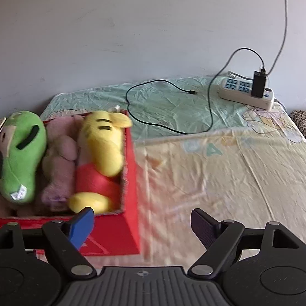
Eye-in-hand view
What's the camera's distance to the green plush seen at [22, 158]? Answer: 22.3 cm.
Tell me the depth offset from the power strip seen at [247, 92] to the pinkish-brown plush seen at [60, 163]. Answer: -28.2 cm.
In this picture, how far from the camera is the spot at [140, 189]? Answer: 36.2 cm.
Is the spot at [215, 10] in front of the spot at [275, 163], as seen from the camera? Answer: Nope.
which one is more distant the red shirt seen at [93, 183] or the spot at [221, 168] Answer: The spot at [221, 168].
